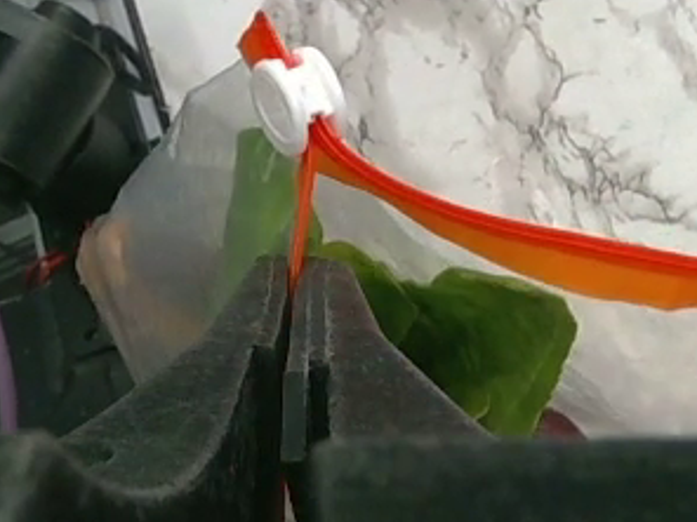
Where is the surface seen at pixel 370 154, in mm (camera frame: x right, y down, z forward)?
(12, -58, 495)

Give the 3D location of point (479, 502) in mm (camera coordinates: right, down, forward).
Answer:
(5, 8, 34)

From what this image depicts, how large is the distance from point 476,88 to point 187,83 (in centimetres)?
16.9

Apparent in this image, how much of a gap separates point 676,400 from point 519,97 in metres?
0.171

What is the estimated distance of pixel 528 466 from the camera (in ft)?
0.114

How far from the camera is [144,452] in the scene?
2.95 inches

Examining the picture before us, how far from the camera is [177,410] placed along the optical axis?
8.6cm

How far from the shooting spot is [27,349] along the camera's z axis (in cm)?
49.9

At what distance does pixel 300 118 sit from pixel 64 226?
15.53 inches

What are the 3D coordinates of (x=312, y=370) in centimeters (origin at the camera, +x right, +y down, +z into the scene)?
(-0.4, 1.1, 9.7)

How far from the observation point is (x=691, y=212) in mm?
448

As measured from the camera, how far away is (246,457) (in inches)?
2.91

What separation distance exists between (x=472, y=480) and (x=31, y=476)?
0.016 metres

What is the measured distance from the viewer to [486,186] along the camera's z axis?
475 millimetres

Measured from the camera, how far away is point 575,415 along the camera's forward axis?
43.2cm

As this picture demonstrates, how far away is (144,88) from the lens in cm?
53.6
